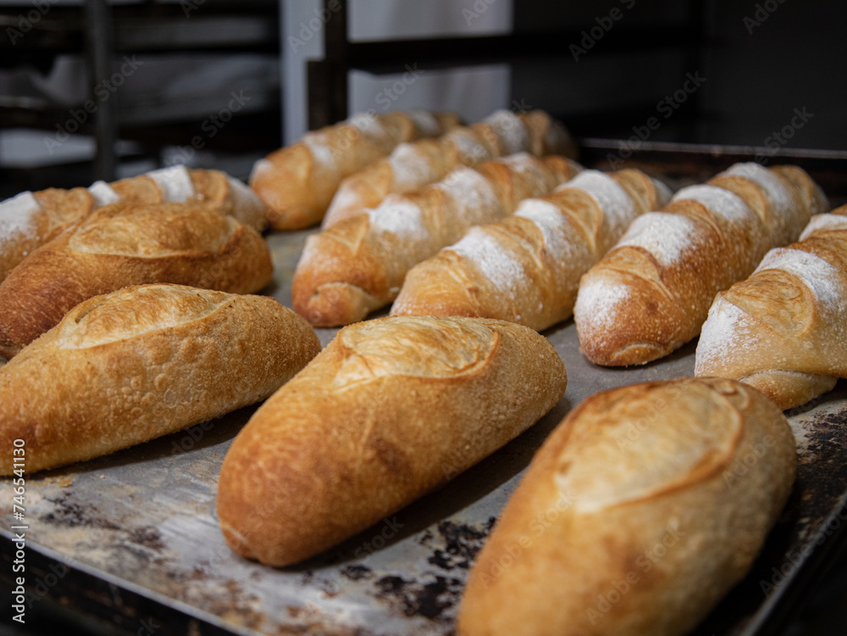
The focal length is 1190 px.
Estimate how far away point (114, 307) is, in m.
0.63
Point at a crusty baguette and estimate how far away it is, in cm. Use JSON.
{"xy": [378, 429], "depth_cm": 53.9}
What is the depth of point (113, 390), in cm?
60.0
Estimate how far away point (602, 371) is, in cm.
70.5
